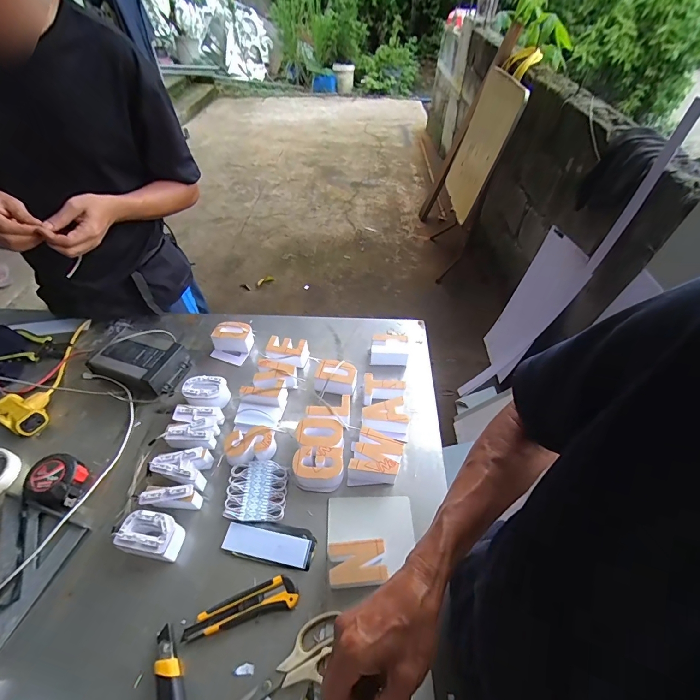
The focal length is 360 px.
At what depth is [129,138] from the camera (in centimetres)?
71.3

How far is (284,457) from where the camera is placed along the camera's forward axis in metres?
0.657

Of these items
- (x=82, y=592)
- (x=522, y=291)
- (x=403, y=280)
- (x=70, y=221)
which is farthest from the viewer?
(x=403, y=280)

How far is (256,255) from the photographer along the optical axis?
2.387 m

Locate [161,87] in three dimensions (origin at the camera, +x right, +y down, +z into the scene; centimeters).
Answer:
(-36.6, -50.8, 69.3)

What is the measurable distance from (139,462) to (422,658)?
58.1 cm

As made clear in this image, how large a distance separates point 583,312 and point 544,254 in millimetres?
364

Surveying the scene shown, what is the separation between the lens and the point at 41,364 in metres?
0.808

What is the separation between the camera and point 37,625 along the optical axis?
50.5 cm

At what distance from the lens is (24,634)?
0.498 meters

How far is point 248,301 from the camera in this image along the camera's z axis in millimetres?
2165

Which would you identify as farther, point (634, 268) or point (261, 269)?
point (261, 269)

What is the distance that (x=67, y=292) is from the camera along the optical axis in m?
0.807

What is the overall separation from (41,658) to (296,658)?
34.7 cm

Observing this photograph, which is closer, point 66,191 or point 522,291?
point 66,191

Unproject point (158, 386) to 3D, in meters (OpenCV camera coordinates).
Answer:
(-0.399, 0.076, 0.745)

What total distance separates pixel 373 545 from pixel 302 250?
7.102 feet

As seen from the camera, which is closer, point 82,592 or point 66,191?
point 82,592

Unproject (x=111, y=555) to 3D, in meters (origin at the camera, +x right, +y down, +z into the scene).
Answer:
(-0.373, 0.322, 0.561)

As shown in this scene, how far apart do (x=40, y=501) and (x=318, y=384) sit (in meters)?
0.505

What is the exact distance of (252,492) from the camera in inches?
24.11

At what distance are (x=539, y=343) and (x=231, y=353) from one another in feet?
4.055

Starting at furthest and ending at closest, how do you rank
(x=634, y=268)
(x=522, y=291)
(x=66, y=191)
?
(x=522, y=291) > (x=634, y=268) > (x=66, y=191)
